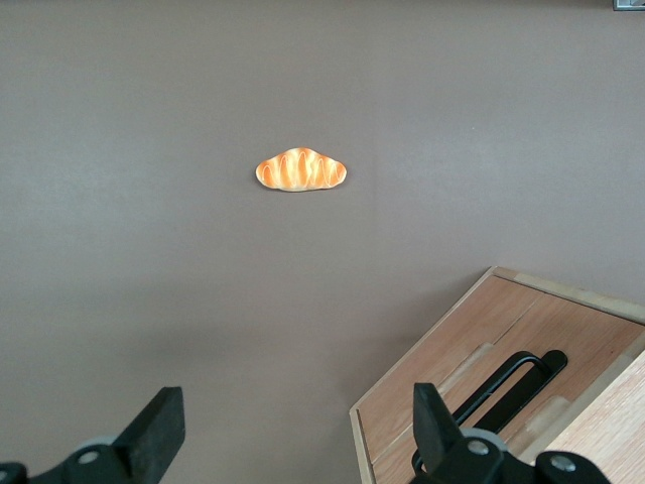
Q1. I'd like the distance from the camera to the spot at (465, 72).
A1. 585 mm

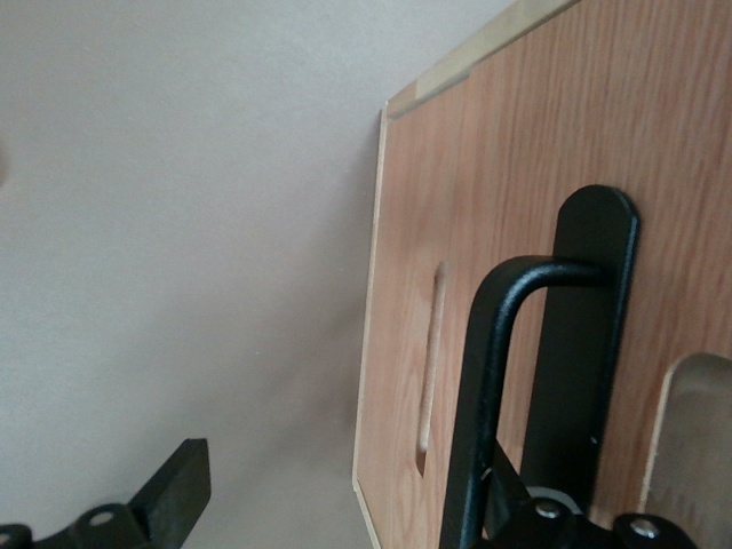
Q2. I'd like the distance from the camera to the spot at (708, 119).
A2. 94 mm

